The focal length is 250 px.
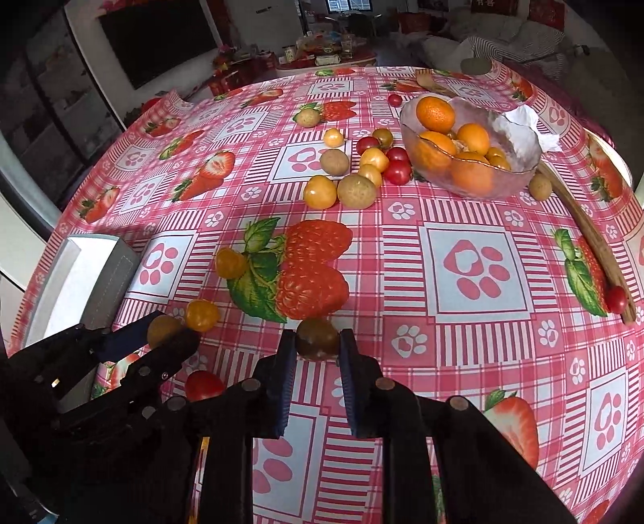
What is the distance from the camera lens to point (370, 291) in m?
0.142

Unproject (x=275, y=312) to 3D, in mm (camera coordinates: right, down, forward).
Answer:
(-24, 22, 147)

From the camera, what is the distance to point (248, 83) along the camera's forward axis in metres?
2.419

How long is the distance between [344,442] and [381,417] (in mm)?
56

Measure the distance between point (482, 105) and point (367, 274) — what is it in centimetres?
36.1

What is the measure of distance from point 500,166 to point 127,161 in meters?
0.580

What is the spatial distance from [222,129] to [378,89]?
0.255m

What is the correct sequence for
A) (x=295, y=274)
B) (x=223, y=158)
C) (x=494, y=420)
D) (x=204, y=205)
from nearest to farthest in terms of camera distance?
(x=494, y=420)
(x=295, y=274)
(x=204, y=205)
(x=223, y=158)

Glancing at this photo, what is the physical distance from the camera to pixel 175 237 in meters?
0.203

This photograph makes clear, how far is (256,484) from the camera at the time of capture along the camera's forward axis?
0.314 ft

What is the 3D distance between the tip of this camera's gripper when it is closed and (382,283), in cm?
5.2

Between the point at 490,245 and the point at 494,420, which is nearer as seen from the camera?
the point at 494,420

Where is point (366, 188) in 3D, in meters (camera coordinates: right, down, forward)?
(0.035, -0.059, 0.157)

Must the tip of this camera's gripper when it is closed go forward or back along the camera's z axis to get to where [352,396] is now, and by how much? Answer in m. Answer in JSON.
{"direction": "back", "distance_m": 0.055}

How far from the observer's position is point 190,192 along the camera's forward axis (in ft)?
0.775

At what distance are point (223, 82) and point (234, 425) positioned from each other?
3.219 metres

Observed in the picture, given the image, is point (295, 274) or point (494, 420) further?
point (295, 274)

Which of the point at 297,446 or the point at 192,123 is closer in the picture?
the point at 297,446

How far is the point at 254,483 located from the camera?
9.6 centimetres

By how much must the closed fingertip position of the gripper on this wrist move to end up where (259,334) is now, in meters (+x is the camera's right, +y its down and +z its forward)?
(-0.034, -0.002, 0.012)

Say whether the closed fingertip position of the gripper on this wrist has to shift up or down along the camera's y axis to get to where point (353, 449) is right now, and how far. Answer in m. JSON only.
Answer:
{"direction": "down", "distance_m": 0.049}

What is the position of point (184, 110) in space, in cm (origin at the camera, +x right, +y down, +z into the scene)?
(-32.5, -41.0, 45.2)

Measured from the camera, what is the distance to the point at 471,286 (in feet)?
0.424

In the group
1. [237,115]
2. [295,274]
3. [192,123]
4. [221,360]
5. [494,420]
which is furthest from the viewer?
[192,123]

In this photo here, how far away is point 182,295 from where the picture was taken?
0.168m

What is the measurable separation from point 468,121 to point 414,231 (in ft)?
0.472

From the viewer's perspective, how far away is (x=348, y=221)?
0.563ft
